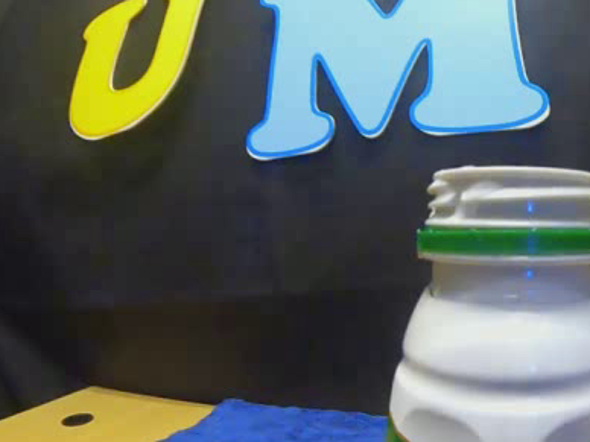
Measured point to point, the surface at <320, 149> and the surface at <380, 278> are 18.5 cm apart.
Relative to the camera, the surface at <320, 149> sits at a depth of 56.8 cm.
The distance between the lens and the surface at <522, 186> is 7.9 cm.
